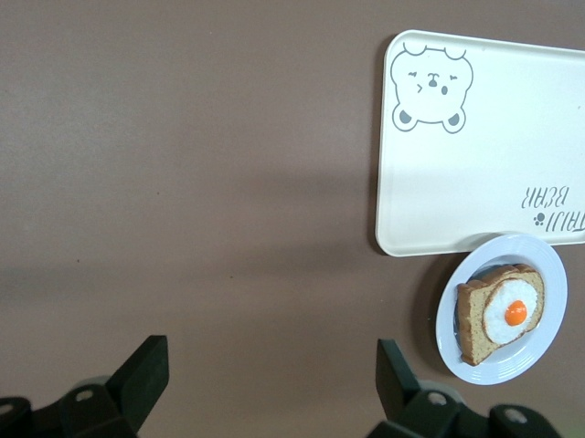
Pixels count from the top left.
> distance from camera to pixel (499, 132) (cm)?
Close to 46.8 cm.
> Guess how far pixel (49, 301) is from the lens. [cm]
Around 36.0 cm.
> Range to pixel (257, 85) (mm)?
378 mm or so.
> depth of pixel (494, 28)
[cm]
Depth: 44.2 cm.
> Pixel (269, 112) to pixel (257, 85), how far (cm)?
Roughly 3.1 cm in a straight line.
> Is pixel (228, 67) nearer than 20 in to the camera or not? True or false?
True
